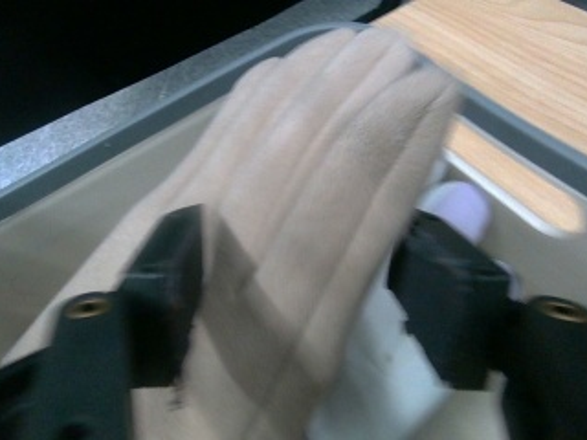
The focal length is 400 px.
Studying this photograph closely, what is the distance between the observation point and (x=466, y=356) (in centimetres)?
7.6

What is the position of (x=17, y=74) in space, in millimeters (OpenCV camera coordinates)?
(-598, -317, 809)

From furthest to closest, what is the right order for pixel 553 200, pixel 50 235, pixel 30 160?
pixel 30 160
pixel 50 235
pixel 553 200

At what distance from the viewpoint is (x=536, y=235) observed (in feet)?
0.54

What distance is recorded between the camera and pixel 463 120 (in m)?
0.16

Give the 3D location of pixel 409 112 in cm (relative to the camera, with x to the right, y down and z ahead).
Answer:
(2.7, -2.5, 9.5)

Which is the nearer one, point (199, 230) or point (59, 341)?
point (59, 341)

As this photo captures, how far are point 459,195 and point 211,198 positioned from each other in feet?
0.31

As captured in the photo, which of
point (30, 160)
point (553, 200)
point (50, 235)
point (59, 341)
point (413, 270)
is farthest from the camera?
point (30, 160)

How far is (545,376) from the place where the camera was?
0.197 feet

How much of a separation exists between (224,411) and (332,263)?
0.04 meters

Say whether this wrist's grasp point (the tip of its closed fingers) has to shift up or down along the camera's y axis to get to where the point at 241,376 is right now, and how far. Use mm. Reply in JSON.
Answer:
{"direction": "down", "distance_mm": 31}

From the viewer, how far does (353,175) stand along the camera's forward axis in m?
0.09

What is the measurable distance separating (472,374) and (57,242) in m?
0.18

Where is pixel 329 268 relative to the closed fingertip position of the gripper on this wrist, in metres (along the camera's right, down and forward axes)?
(0.009, 0.004, -0.023)

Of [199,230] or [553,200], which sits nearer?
[199,230]

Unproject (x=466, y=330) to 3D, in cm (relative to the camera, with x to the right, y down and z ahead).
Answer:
(3.1, 2.0, 7.4)

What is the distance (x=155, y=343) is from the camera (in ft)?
0.24

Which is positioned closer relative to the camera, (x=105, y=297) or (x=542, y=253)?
(x=105, y=297)

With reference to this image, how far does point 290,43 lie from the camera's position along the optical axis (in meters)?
0.19

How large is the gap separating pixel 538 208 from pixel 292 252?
12.0cm

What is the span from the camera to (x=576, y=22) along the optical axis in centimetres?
30.9

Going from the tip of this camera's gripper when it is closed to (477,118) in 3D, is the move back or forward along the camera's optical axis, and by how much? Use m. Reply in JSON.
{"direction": "forward", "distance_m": 0.042}

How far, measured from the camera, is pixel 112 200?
0.614ft

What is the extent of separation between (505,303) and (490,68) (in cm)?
26.8

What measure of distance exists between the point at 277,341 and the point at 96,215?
137 mm

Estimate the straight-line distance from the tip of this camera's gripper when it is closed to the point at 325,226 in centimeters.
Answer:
2.4
